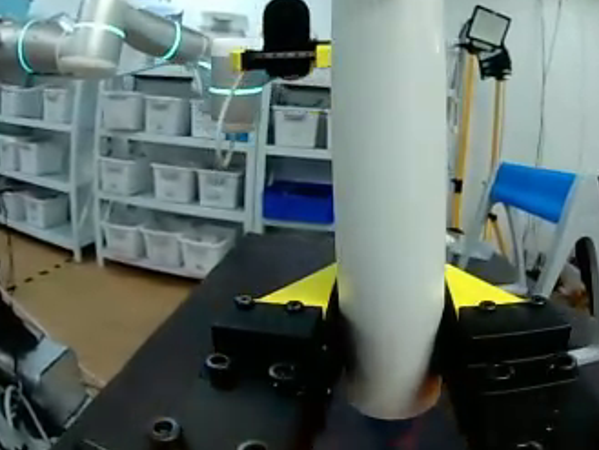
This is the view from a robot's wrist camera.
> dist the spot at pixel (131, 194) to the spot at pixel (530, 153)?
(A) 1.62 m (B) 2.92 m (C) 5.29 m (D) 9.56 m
B
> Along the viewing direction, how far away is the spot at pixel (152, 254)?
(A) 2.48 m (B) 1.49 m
A
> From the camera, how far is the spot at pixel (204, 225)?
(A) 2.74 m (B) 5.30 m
A
